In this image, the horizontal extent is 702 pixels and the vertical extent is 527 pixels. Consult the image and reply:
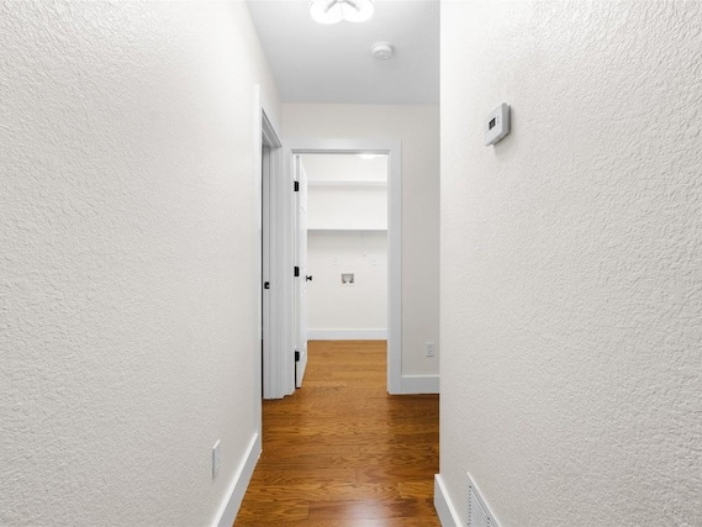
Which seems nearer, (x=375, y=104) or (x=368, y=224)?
(x=375, y=104)

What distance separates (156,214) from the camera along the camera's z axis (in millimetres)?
884

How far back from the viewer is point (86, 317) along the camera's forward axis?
2.07 ft

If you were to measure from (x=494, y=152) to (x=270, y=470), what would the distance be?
1.74m

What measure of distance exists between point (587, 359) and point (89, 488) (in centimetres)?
89

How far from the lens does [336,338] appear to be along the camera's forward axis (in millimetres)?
4864

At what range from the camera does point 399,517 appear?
59.0 inches

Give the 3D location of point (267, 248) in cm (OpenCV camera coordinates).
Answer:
(-62, -11, 267)

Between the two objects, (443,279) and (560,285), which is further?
(443,279)

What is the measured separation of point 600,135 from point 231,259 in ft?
4.26

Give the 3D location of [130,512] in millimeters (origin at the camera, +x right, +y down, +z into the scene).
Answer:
(-466, 525, 762)

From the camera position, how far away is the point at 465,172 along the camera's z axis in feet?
4.02

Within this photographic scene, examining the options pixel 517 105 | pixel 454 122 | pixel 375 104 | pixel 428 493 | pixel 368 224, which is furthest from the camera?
pixel 368 224

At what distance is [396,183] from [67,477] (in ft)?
8.48

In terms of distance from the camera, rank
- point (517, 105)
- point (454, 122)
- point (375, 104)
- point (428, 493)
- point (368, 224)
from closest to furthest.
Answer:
1. point (517, 105)
2. point (454, 122)
3. point (428, 493)
4. point (375, 104)
5. point (368, 224)

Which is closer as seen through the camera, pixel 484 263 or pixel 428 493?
pixel 484 263

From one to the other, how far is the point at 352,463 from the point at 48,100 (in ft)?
6.21

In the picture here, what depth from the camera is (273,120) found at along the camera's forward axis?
240 centimetres

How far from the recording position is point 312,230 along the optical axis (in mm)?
4821

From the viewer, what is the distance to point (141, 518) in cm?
80

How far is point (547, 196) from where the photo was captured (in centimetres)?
74

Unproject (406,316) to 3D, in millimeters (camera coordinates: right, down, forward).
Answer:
(435, 418, 2884)

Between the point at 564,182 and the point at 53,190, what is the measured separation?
0.86 metres
